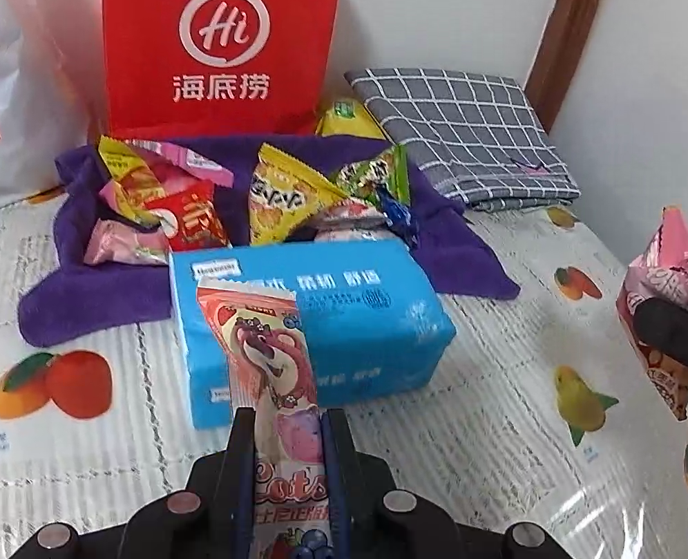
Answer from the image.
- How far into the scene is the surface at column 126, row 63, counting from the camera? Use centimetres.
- 31.8 cm
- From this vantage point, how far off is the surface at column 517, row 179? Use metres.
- 0.510 m
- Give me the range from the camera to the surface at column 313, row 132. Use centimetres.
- 46.4 cm
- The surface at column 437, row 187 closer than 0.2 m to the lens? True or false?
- false
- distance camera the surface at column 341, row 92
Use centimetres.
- 54.1 cm
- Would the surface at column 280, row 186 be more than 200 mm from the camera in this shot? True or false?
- true
